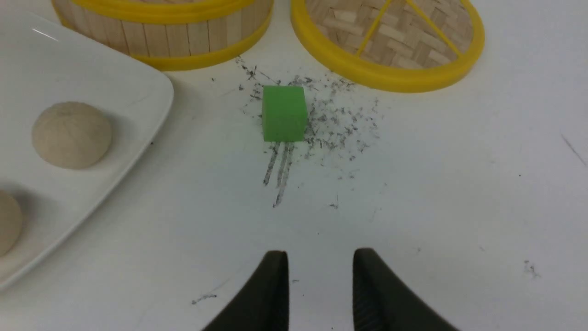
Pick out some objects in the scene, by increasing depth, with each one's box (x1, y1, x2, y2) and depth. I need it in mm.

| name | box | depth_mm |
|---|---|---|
| beige bun | [0, 191, 23, 257] | 266 |
| beige bun | [32, 102, 112, 169] | 294 |
| green block | [262, 86, 307, 142] | 340 |
| bamboo steamer basket | [52, 0, 273, 70] | 364 |
| white plate | [0, 8, 173, 290] | 375 |
| bamboo steamer basket | [292, 0, 485, 92] | 423 |

